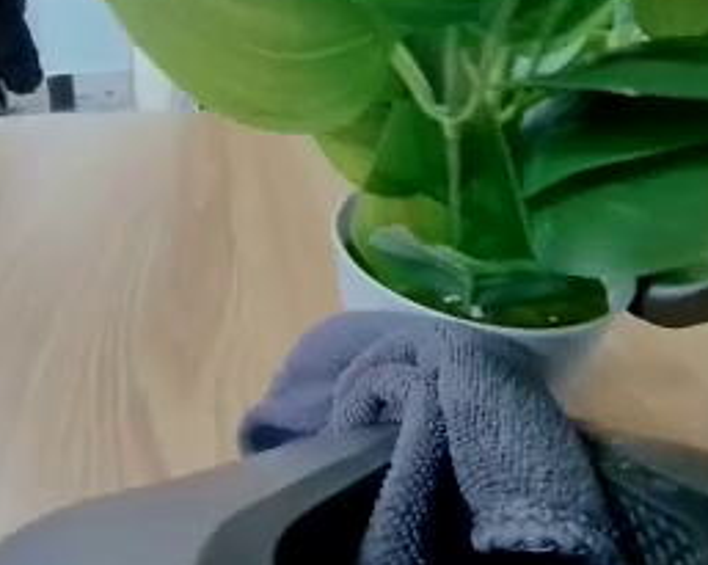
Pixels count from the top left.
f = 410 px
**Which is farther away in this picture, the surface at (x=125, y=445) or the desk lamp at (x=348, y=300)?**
Desk lamp not found

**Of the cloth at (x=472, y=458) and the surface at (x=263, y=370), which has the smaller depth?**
cloth at (x=472, y=458)

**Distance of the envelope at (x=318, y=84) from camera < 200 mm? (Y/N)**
Can't see any envelope

